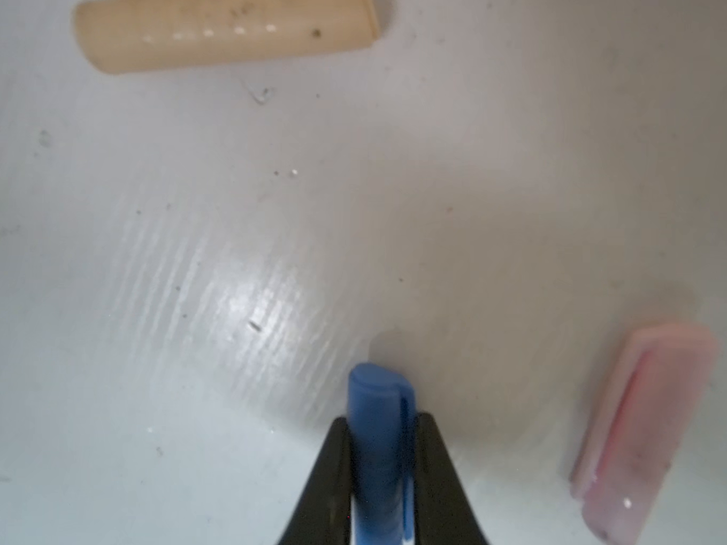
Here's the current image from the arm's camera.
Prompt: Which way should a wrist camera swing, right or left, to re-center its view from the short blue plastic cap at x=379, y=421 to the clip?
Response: left

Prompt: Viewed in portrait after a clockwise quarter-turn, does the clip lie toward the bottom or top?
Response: top

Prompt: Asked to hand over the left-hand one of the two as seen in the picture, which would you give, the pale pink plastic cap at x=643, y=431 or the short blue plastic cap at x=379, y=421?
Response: the short blue plastic cap

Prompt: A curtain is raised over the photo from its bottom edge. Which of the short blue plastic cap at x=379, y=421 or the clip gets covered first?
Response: the short blue plastic cap

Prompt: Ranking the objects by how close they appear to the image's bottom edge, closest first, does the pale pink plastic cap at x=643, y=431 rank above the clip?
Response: yes

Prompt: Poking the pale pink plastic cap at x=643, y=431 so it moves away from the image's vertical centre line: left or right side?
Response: left

